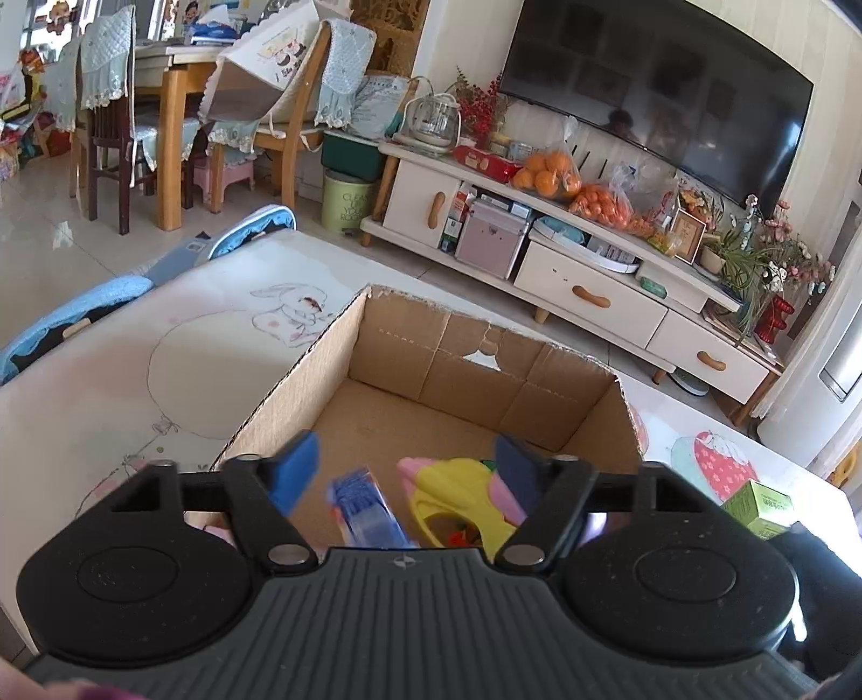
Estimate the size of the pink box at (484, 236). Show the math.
Real span ≈ 19.7 cm
Opposite edges: (463, 228), (518, 250)
Apparent span = √((518 - 463)² + (250 - 228)²) = 59 px
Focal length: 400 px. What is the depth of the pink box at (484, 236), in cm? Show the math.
Distance = focal length × real span / apparent span = 400 × 19.7 / 59 = 133.6 cm
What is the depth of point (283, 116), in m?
1.245
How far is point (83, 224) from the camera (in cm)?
125.6
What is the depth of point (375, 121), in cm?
141.0
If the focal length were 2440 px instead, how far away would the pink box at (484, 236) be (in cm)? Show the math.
Distance = focal length × real span / apparent span = 2440 × 19.7 / 59 = 814.7 cm
